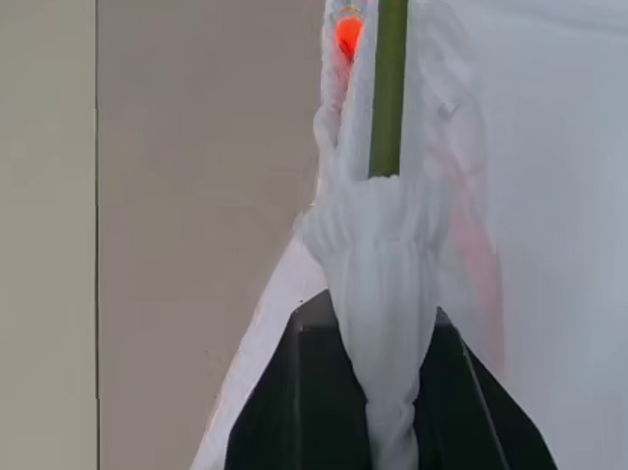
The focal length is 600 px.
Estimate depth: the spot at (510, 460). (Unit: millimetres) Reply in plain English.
The distance between the lens and the spot at (510, 460) is 59 mm.
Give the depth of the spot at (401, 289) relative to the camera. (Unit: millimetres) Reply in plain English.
The spot at (401, 289) is at a depth of 67 mm.
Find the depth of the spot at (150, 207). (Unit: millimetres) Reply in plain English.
Relative to the camera, the spot at (150, 207) sits at a depth of 305 mm.
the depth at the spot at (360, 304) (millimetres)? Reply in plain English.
Seen from the camera, the spot at (360, 304) lies at a depth of 67 mm.
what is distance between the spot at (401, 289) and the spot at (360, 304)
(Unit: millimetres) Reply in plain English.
The straight-line distance between the spot at (401, 289) and the spot at (360, 304) is 5 mm.
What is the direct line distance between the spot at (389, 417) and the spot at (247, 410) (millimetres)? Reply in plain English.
The direct distance between the spot at (389, 417) and the spot at (247, 410) works out to 15 mm.
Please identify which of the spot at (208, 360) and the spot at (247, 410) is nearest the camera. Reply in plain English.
Of the spot at (208, 360) and the spot at (247, 410), the shallower in depth is the spot at (247, 410).
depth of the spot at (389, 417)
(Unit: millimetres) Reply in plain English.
The spot at (389, 417) appears at a camera distance of 63 mm.
